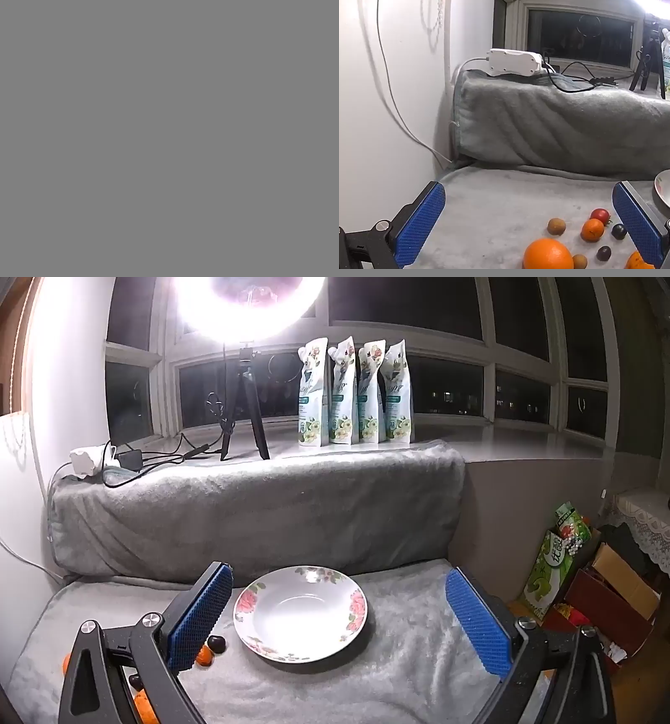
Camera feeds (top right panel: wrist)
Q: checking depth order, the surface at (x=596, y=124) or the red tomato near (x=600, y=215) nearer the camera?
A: red tomato near (x=600, y=215)
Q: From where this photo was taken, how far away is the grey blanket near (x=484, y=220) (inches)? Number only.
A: 12.9
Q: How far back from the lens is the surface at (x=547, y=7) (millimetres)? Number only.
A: 925
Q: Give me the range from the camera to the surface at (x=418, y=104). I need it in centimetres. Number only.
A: 35.2
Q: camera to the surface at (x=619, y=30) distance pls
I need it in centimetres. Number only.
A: 89.4
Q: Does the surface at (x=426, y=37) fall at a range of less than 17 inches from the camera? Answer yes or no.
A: Yes
